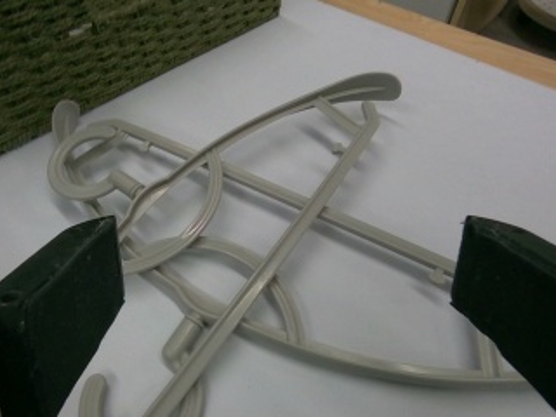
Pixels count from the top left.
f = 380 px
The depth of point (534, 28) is 162.5 centimetres.
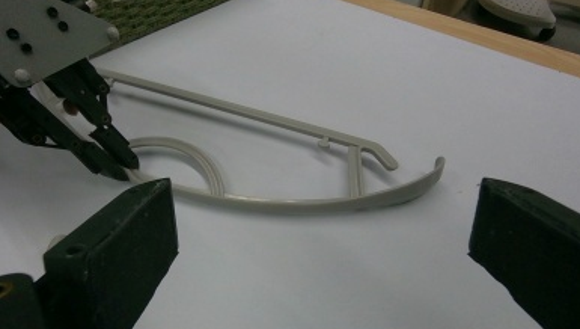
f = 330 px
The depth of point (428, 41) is 39.2 centimetres.
